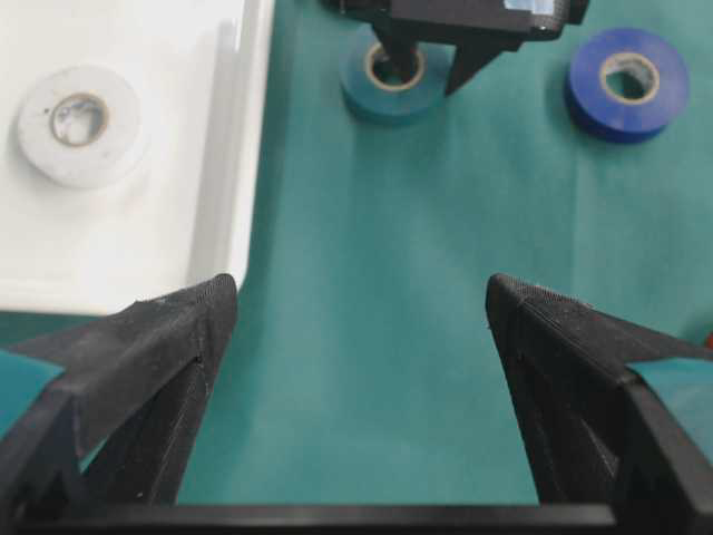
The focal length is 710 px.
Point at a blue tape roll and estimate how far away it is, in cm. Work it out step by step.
Location: (613, 117)
Edges: (566, 86), (689, 86)
Size in the image = 689 − 566 = 123 px
Real size ≈ 7.8 cm
Distance from the camera = focal length × real size / size in the image = 710 × 7.8 / 123 = 45.0 cm
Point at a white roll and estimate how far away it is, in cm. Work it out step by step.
Location: (82, 134)
Edges: (67, 69), (95, 186)
Size in the image = √((95 − 67)² + (186 − 69)²) = 120 px
Real size ≈ 7.8 cm
Distance from the camera = focal length × real size / size in the image = 710 × 7.8 / 120 = 46.1 cm
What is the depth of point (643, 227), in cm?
44.0
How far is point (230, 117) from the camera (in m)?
0.45
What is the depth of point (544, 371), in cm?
12.5
